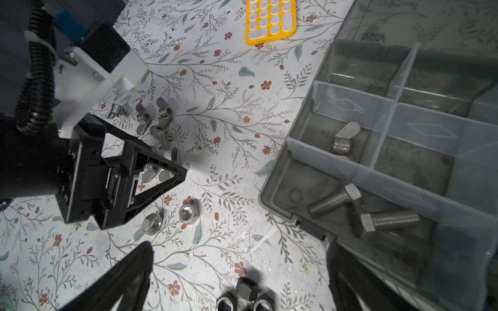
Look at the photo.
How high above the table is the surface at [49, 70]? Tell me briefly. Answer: It's 6.8 inches up.
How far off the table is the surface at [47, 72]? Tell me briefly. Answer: It's 6.8 inches up.
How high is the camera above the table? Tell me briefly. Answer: The camera is at 8.7 inches.
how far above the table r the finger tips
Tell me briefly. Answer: I'd estimate 4.7 inches.
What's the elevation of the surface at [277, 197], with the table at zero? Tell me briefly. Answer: Its height is 0.0 inches.
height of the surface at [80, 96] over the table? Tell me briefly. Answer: Its height is 5.8 inches.
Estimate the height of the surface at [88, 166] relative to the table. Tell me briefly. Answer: It's 5.3 inches up.
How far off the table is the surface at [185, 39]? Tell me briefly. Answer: It's 0.0 inches up.
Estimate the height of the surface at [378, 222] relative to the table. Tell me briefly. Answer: It's 0.8 inches up.
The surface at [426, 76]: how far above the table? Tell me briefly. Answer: It's 0.8 inches up.
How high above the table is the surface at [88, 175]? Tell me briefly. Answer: It's 5.1 inches up.
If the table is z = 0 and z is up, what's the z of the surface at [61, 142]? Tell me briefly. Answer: It's 5.6 inches up.
